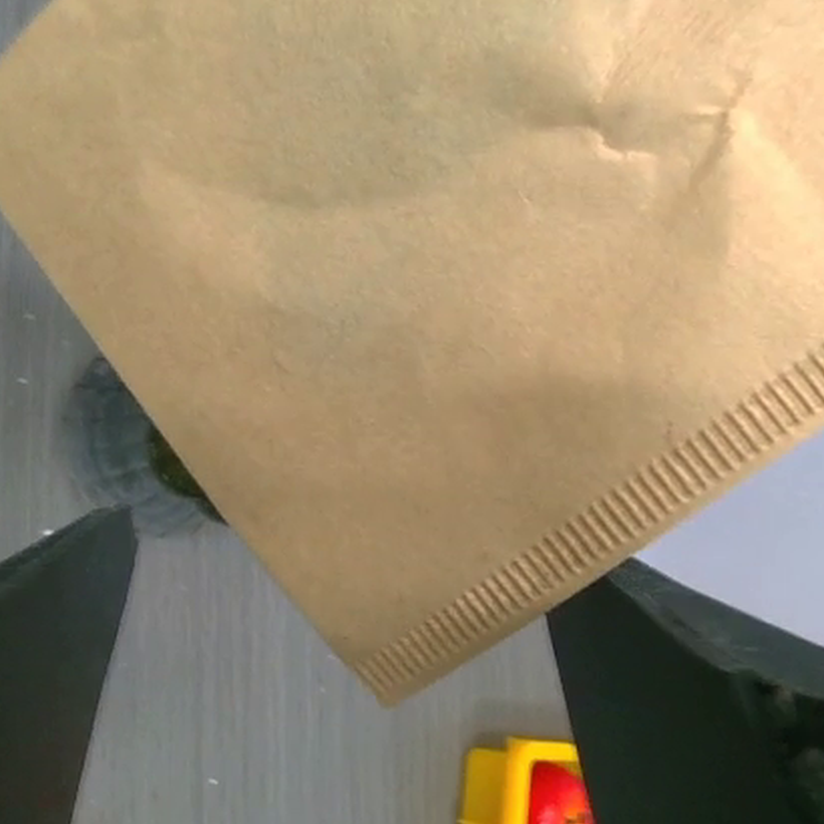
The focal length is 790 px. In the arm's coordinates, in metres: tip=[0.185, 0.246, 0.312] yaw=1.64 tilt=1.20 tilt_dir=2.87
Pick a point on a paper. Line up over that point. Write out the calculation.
Paper: pixel (471, 258)
Where the gripper would land: (331, 532)
Gap right in the image ≈ -0.017 m (as if seen from straight overhead; perspective puts the point's pixel right of the landing spot)
Gap up in the image ≈ 0.033 m
Image right, in the arm's axes = (cos(yaw), sin(yaw)) = (cos(1.64), sin(1.64)) = (-0.069, 0.998)
Image up, in the arm's axes = (-sin(yaw), cos(yaw)) = (-0.998, -0.069)
Move = gap right × image right + gap up × image up = -0.017 × (-0.069, 0.998) + 0.033 × (-0.998, -0.069) = (-0.032, -0.019) m
Target = tip + move = (0.185, 0.246) + (-0.032, -0.019) = (0.153, 0.227) m
Distance to move = √((-0.032)² + (-0.019)²) = 0.037 m
Lined up before the move (within 0.02 m)? 0.037 ≥ 0.02, so no
